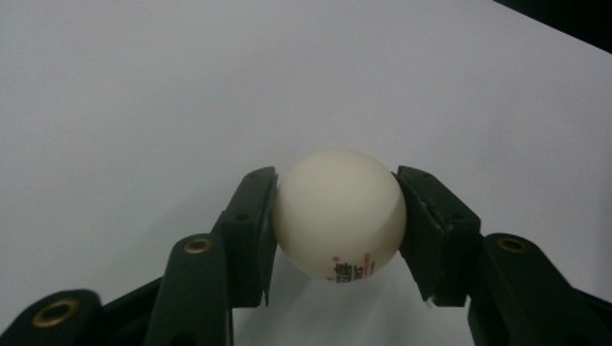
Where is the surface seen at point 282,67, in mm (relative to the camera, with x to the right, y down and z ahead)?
(-14, -63, 187)

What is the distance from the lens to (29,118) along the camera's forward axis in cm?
14.1

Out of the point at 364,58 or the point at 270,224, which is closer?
the point at 270,224

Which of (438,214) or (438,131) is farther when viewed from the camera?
(438,131)

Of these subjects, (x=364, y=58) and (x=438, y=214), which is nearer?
(x=438, y=214)

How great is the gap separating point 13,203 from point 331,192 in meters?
0.129

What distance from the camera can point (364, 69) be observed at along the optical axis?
7.78 inches

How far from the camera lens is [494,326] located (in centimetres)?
6.2

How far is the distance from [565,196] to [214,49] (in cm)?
21.3

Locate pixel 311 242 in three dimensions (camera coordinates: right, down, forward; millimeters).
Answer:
(1, 16, 71)

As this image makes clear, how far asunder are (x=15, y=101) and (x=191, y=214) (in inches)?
4.03

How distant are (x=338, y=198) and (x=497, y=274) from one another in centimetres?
3.3

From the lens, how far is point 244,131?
156 millimetres

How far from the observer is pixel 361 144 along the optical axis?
16.3cm

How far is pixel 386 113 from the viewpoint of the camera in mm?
179

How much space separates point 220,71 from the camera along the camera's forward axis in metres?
0.177

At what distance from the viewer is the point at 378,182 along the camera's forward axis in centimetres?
7.2

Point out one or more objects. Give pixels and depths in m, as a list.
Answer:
- white ball (337,214): 0.068 m
